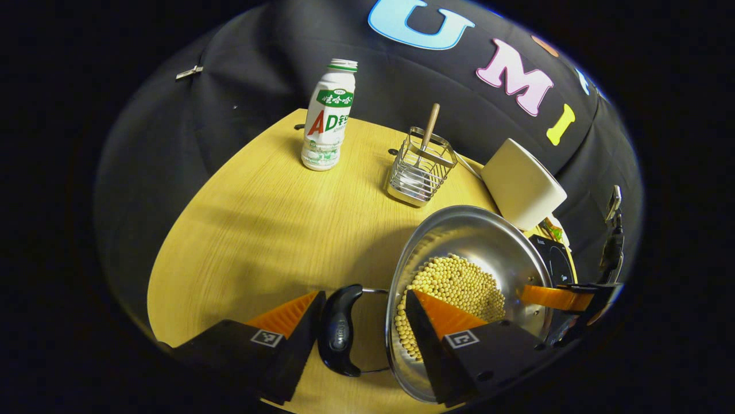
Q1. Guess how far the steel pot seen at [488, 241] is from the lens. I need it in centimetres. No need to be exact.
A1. Close to 23 cm.

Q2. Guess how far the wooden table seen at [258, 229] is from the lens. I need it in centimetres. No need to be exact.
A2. Close to 18 cm.

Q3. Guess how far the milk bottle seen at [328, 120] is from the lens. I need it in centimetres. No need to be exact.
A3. Close to 21 cm.

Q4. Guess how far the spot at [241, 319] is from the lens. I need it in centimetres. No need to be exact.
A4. Close to 11 cm.

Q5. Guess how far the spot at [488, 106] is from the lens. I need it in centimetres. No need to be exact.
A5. Close to 46 cm.

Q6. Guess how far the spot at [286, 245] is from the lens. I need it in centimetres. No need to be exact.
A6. Close to 18 cm.

